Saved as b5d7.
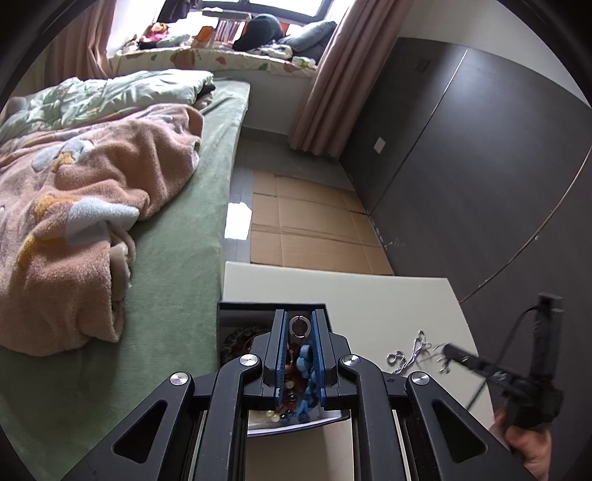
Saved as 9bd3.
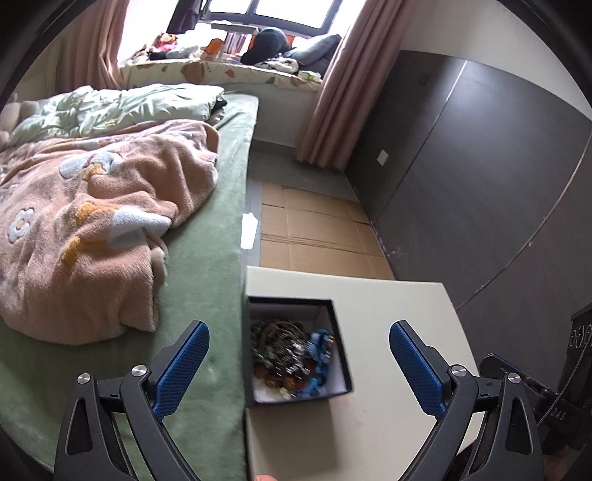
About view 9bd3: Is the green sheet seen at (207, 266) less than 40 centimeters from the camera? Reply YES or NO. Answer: YES
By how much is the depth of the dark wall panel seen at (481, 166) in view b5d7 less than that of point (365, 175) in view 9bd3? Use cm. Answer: 88.3
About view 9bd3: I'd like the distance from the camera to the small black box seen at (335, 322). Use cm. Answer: 25.3
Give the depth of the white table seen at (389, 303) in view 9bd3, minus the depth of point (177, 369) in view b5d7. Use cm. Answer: 19.3
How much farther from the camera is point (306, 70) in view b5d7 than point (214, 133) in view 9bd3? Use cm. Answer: 62.9
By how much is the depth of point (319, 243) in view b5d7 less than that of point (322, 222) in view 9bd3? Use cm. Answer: 20.7
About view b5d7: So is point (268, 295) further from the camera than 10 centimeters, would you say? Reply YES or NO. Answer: YES
